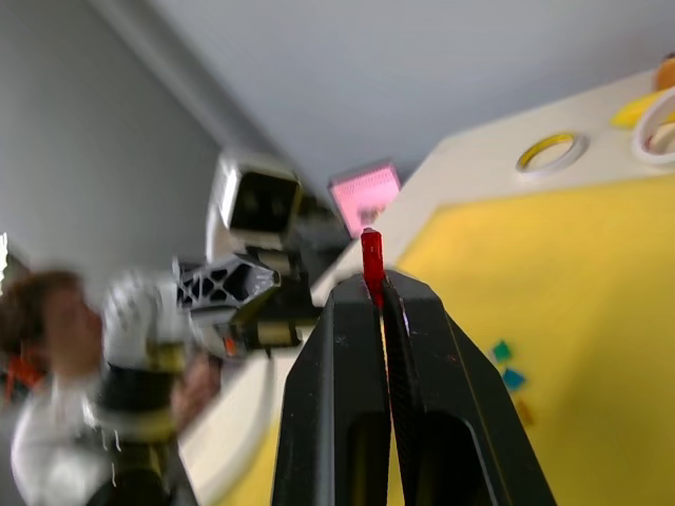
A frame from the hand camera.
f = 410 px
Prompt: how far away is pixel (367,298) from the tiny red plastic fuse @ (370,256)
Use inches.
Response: Just about 0.7 in.

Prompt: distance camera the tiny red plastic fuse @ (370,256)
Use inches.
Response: It's roughly 3.6 in from the lens.

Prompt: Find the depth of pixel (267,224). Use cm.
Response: I'd say 24.3 cm.

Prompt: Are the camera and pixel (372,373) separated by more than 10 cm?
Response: no

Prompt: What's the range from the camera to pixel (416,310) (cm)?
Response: Depth: 7.4 cm.

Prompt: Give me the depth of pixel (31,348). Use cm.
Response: Its depth is about 84.6 cm.

